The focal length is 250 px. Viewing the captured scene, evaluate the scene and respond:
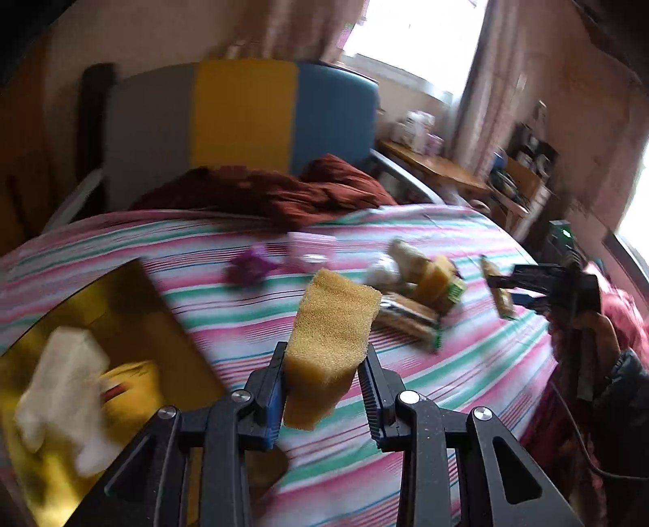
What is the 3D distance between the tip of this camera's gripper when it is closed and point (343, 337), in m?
0.027

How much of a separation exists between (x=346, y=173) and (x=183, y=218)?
48.2 cm

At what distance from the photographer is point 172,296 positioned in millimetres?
273

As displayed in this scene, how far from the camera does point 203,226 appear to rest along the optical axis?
0.382m

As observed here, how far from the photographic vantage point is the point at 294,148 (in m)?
0.854

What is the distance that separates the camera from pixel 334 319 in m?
0.114

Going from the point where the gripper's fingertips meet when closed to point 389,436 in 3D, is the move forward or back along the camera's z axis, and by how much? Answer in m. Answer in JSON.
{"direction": "back", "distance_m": 0.069}

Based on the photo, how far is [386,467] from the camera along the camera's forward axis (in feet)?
0.588

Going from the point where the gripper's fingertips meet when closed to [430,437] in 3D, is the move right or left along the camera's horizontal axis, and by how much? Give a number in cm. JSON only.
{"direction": "right", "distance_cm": 3.0}

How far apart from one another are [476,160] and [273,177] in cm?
159.0

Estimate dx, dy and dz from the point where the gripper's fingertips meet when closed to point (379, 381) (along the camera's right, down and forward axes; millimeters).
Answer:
(21, 1, -46)

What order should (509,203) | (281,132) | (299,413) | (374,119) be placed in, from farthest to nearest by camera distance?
(509,203) → (374,119) → (281,132) → (299,413)

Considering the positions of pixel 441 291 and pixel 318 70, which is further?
pixel 318 70

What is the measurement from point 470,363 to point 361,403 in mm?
175

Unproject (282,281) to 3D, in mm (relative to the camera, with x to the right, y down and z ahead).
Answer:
(-55, -3, 328)

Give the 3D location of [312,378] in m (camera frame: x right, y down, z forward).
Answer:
(-0.004, 0.039, 0.096)

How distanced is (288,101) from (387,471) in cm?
103.7

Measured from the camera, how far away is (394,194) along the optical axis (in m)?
1.555

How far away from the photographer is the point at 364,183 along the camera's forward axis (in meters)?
0.681

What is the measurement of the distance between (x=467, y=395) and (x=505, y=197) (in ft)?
5.807

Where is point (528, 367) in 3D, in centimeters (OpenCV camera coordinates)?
(34.2, 14.0, 29.2)

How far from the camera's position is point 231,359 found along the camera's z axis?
23.6 centimetres

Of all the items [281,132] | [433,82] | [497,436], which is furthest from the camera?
[433,82]

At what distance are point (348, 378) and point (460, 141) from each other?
1.794 meters

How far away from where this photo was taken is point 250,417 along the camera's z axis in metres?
0.070

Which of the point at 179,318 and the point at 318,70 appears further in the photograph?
the point at 318,70

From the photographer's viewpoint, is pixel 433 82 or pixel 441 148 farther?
pixel 441 148
